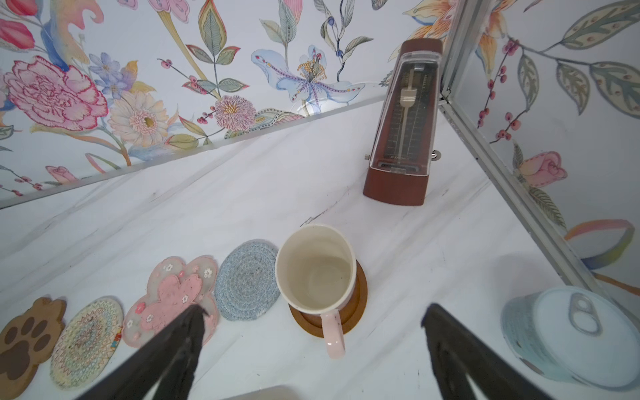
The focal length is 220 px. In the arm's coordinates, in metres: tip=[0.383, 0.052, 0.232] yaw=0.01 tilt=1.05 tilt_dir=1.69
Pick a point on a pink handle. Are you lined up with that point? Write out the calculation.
Pink handle: pixel (333, 335)
Spot straight below the gripper: (334, 330)
Error right in the picture ~ -0.002 m
Error up in the picture ~ -0.004 m
Picture right, in the arm's axes = (cos(yaw), sin(yaw)) = (cos(0.01), sin(0.01)) = (1.000, 0.010)
Picture up, in the arm's axes = (-sin(yaw), cos(yaw)) = (-0.010, 1.000)
Move = error right * picture right + error up * picture up = -0.002 * (1.000, 0.010) + (-0.004) * (-0.010, 1.000) = (-0.002, -0.004) m
Goal = tip + move = (0.383, 0.052) + (-0.002, -0.004) = (0.381, 0.048) m
Length of the move = sqrt((-0.002)**2 + (-0.004)**2) = 0.004 m
Lined up (within 0.02 m)? 0.004 < 0.02, so yes
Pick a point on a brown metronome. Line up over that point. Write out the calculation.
Brown metronome: pixel (403, 132)
Spot straight below the gripper: (334, 330)
Error right in the picture ~ 0.097 m
Error up in the picture ~ 0.192 m
Picture right, in the arm's axes = (cos(yaw), sin(yaw)) = (cos(0.01), sin(0.01)) = (1.000, 0.010)
Picture up, in the arm's axes = (-sin(yaw), cos(yaw)) = (-0.010, 1.000)
Move = error right * picture right + error up * picture up = 0.097 * (1.000, 0.010) + 0.192 * (-0.010, 1.000) = (0.095, 0.193) m
Goal = tip + move = (0.383, 0.052) + (0.095, 0.193) = (0.478, 0.245) m
Length of the move = sqrt(0.095**2 + 0.193**2) = 0.215 m
Lined up before moving (within 0.02 m)? 0.215 >= 0.02, so no
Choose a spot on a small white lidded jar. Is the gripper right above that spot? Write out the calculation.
Small white lidded jar: pixel (561, 332)
Spot straight below the gripper: (334, 330)
Error right in the picture ~ 0.199 m
Error up in the picture ~ -0.003 m
Picture right, in the arm's axes = (cos(yaw), sin(yaw)) = (cos(0.01), sin(0.01)) = (1.000, 0.010)
Picture up, in the arm's axes = (-sin(yaw), cos(yaw)) = (-0.010, 1.000)
Move = error right * picture right + error up * picture up = 0.199 * (1.000, 0.010) + (-0.003) * (-0.010, 1.000) = (0.199, -0.001) m
Goal = tip + move = (0.383, 0.052) + (0.199, -0.001) = (0.582, 0.051) m
Length of the move = sqrt(0.199**2 + (-0.001)**2) = 0.199 m
Lined up (within 0.02 m)? 0.199 >= 0.02, so no
